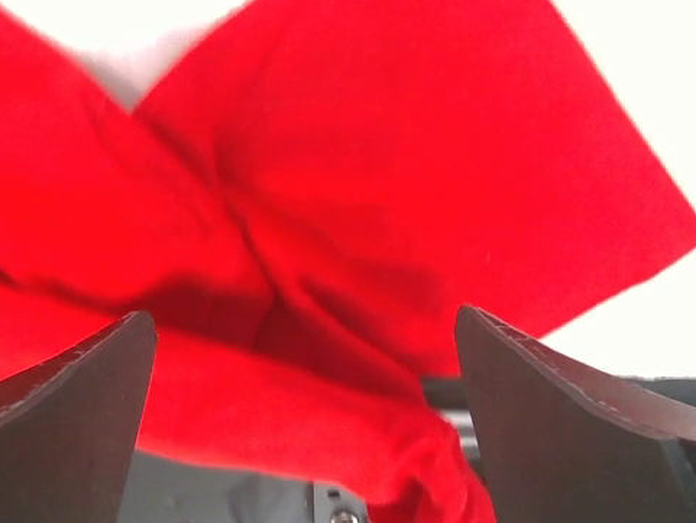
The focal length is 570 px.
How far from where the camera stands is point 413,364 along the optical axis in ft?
0.752

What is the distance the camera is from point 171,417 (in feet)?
0.606

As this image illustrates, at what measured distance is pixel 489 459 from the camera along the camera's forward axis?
13.0 cm

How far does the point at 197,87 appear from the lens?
17.2cm

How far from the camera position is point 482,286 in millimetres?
216

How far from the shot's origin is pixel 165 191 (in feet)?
0.556

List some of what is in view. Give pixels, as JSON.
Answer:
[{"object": "shirt", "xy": [423, 483]}]

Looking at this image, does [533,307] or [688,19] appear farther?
[533,307]

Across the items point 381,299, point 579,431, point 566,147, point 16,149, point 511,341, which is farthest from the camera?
point 381,299

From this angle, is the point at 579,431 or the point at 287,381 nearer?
the point at 579,431

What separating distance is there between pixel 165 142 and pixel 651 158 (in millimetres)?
159

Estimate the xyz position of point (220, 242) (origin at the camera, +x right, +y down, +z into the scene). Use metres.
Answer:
(-0.041, -0.006, 0.178)

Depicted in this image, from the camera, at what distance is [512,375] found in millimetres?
114

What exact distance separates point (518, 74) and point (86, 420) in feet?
0.510

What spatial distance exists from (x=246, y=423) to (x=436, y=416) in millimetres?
61

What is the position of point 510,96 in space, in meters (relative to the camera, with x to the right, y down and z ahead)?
(0.051, -0.052, 0.182)

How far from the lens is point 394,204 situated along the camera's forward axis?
0.199m

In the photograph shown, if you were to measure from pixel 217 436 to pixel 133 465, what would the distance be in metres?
0.106
